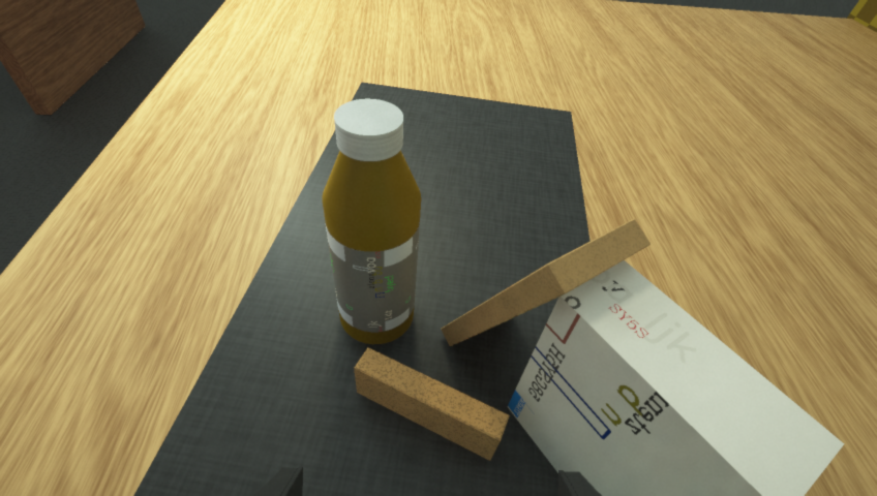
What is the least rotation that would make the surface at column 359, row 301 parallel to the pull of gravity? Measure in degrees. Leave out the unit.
0

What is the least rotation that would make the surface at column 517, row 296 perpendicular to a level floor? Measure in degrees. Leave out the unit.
0

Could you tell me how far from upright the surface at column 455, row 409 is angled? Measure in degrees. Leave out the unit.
89

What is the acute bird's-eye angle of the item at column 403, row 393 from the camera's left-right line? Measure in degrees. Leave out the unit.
25

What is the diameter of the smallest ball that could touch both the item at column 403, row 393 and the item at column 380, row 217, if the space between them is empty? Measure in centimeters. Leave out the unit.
2

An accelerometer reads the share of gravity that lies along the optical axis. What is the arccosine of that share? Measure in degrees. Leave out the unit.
43

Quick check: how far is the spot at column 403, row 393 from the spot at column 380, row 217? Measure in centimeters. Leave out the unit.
9

